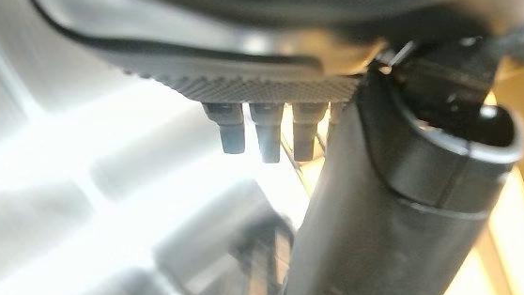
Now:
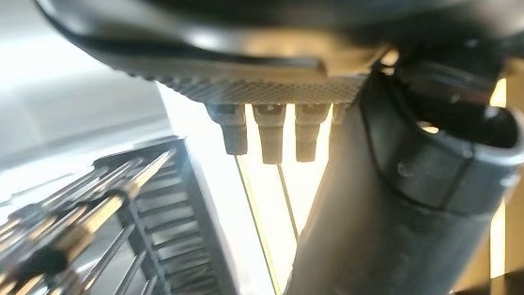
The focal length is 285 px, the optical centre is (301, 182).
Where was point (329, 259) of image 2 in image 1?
on the gripper
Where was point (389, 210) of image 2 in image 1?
on the gripper
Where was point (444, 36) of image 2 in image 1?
on the gripper
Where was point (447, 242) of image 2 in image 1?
on the gripper
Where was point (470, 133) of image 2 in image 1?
on the gripper
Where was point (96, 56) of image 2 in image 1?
on the gripper
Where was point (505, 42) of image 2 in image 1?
on the gripper
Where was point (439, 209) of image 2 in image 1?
on the gripper
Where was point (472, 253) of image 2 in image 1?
on the gripper
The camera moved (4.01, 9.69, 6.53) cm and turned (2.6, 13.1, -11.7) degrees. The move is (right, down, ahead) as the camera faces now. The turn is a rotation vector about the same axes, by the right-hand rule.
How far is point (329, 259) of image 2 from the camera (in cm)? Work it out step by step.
Same point in image 1: it moves with the camera, so can't triangulate
Depth by eye ≈ 6.1 cm
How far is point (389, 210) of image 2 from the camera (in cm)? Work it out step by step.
Same point in image 1: it moves with the camera, so can't triangulate
Depth by eye ≈ 5.0 cm
